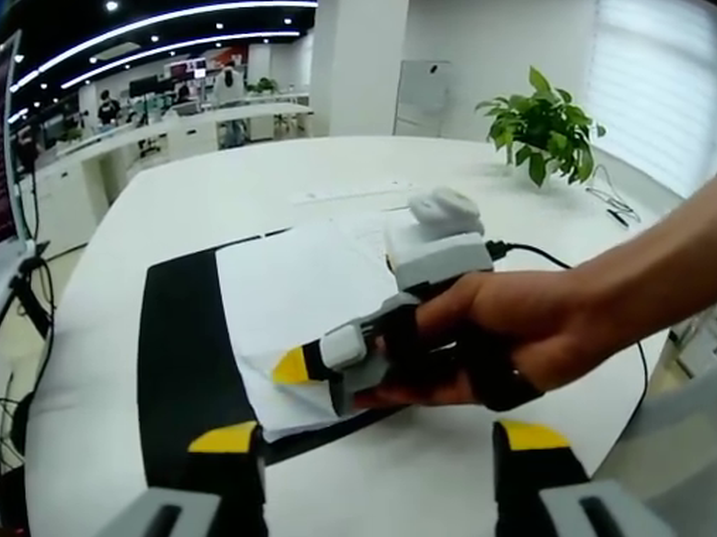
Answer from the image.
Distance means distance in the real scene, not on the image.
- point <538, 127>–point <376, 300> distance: 29.8 inches
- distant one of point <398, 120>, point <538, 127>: Point <398, 120>
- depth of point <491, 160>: 40.4 inches
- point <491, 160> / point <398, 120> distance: 115.1 inches
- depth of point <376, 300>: 12.5 inches
